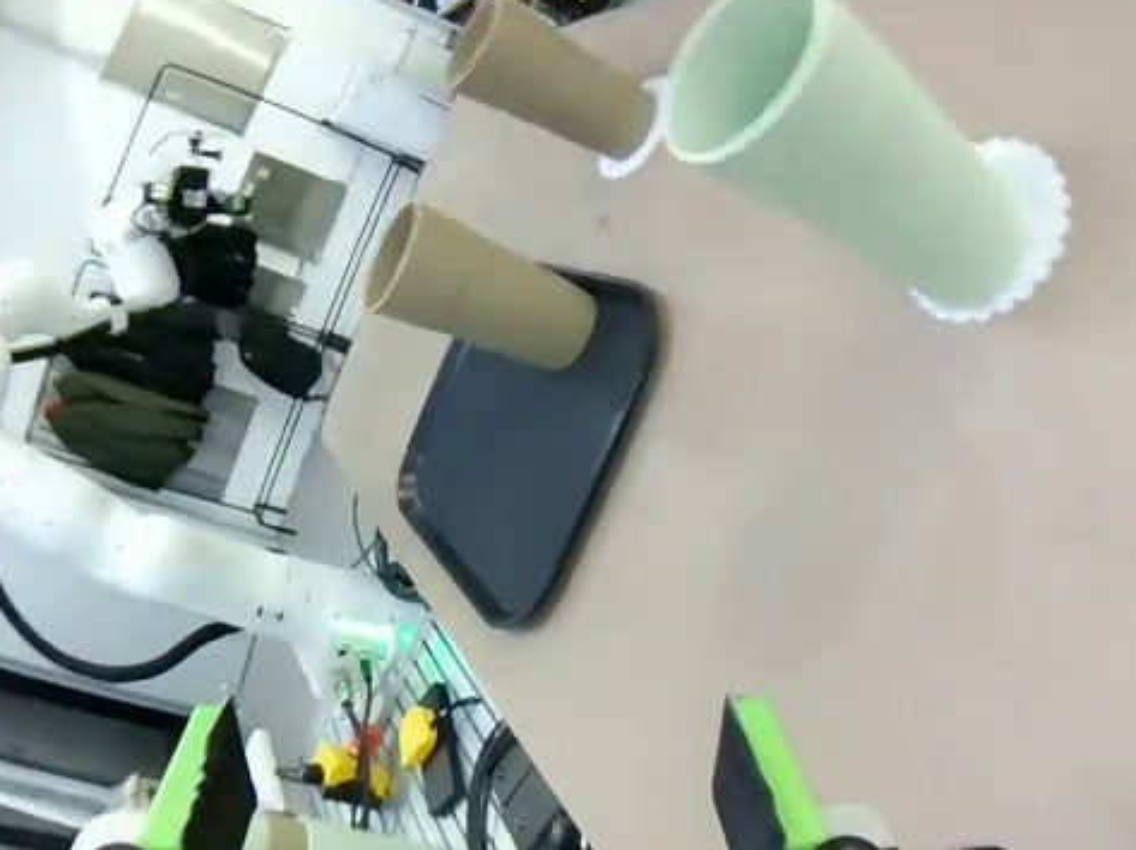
The physical length of the tan cup at x=443, y=279 comes to roughly 0.17 m.
The estimated width of the tan cup at x=443, y=279 is 0.07 m.
Depth comparison of the tan cup at x=443, y=279 and the black tray at x=517, y=443: the farther is the black tray.
The image puts the mint cup at x=796, y=106 at a depth of 0.25 m.
